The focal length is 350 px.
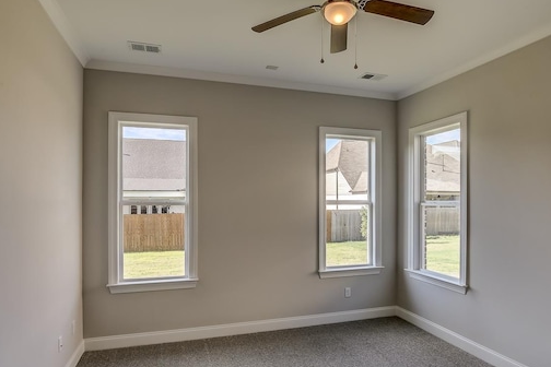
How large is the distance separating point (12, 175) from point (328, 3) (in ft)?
6.55

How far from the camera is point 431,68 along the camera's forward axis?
3585mm

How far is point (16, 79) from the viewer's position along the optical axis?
1.97 meters

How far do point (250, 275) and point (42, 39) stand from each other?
108 inches

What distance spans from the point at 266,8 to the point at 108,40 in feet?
4.71

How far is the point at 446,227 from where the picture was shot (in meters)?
3.75

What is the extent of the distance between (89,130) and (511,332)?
13.9 ft

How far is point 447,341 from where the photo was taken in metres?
3.49

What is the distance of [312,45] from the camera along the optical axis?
10.1ft

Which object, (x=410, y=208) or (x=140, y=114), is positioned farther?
(x=410, y=208)

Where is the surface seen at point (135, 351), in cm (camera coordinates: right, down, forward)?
(-136, 162, 324)

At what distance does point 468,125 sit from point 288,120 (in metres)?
1.84

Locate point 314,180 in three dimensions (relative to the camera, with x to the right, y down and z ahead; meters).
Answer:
(0.45, -0.03, 4.04)

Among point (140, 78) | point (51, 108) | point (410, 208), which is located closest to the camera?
point (51, 108)

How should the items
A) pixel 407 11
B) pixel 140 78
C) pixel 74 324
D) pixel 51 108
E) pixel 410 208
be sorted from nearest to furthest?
pixel 407 11 → pixel 51 108 → pixel 74 324 → pixel 140 78 → pixel 410 208

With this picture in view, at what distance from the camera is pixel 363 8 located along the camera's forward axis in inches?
81.7

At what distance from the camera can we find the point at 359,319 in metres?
4.13

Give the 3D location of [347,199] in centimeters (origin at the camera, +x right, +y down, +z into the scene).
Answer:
(88, 20, 424)

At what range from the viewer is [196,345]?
3.37 metres

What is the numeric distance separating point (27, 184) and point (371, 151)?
11.7 feet

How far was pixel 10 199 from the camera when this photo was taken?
186 centimetres

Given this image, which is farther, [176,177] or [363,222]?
[363,222]

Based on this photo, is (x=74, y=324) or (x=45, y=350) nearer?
(x=45, y=350)
